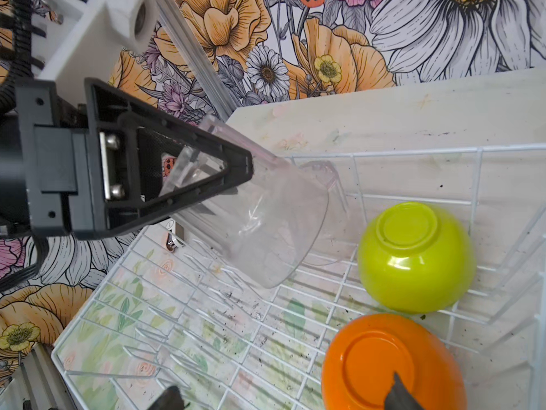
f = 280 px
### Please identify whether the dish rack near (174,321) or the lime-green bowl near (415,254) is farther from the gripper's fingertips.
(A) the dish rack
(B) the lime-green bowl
A

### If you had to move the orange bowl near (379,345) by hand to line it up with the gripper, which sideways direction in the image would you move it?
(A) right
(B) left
B

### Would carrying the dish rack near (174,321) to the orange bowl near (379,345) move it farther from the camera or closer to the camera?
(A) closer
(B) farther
A

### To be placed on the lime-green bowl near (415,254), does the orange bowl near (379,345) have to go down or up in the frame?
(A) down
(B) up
B

